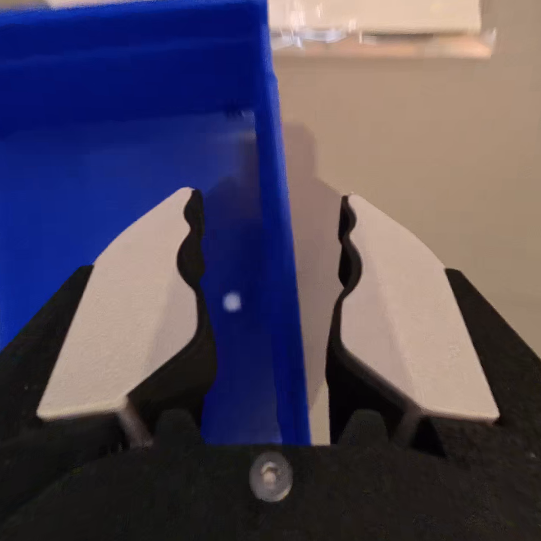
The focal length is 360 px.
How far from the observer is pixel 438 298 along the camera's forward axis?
0.083 m

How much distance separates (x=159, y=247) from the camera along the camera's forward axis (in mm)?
95

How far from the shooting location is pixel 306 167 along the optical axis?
0.234 metres

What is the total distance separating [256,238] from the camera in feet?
0.779

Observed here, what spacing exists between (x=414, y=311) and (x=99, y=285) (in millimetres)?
71

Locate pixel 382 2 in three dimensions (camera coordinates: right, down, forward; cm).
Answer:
(7.4, -17.8, 21.6)

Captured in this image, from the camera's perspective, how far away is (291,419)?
17.2 cm

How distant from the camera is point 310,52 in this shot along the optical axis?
0.224 meters

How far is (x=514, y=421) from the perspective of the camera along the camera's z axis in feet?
0.207

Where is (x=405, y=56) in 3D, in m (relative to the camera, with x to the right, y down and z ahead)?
(0.090, -0.143, 0.222)

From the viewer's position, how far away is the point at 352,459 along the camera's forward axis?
5.4cm

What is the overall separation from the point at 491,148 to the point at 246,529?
0.258m

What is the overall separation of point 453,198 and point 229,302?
0.532 feet

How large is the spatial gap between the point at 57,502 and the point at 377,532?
0.131 ft

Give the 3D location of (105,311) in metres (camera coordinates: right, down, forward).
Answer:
(-0.035, 0.008, 0.079)

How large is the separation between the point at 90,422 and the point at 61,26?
0.152 meters

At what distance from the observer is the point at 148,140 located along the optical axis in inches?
9.16
